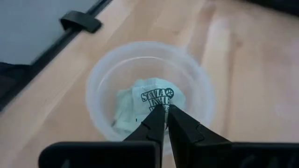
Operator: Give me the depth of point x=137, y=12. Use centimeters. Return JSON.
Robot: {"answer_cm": 28.0}
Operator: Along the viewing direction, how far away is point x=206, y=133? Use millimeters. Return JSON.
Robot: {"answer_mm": 65}
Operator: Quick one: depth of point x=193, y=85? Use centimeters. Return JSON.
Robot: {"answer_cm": 20.9}
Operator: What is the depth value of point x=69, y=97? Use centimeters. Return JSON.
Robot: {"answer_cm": 17.5}
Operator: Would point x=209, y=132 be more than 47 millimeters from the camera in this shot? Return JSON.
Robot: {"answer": true}
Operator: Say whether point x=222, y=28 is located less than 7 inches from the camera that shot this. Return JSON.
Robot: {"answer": false}
